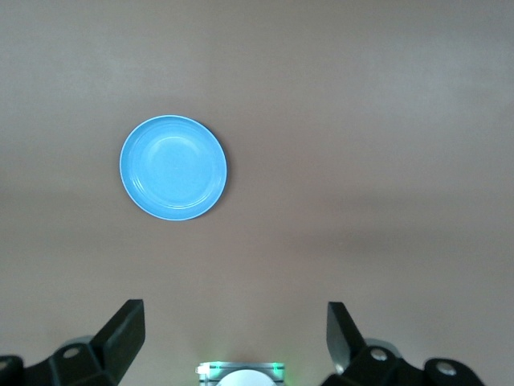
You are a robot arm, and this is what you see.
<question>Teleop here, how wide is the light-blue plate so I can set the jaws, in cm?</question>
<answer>20.1</answer>
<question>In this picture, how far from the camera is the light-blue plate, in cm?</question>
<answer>59.3</answer>
